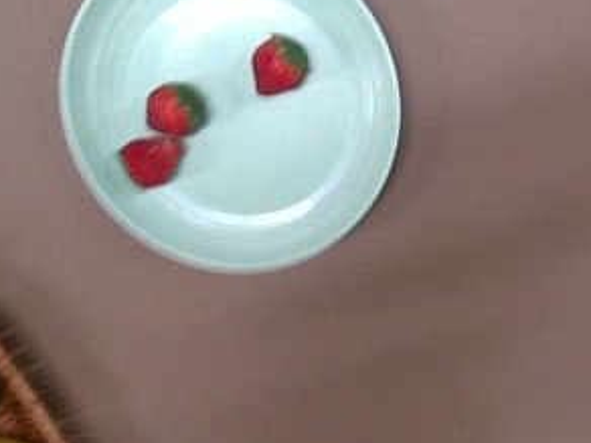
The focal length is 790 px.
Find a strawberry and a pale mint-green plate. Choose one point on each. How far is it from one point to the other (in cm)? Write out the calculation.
Strawberry: pixel (280, 63), depth ≈ 44.3 cm
Pale mint-green plate: pixel (280, 170), depth ≈ 49.1 cm
Gap in the image plane ≈ 5.4 cm
Depth gap = 49.1 - 44.3 = 4.8 cm
Distance = sqrt(gap in the image plane^2 + depth gap^2) = sqrt(5.4^2 + 4.8^2) = 7.2 cm
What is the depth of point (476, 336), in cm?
54.2
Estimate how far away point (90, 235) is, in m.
0.51
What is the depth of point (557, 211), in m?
0.51
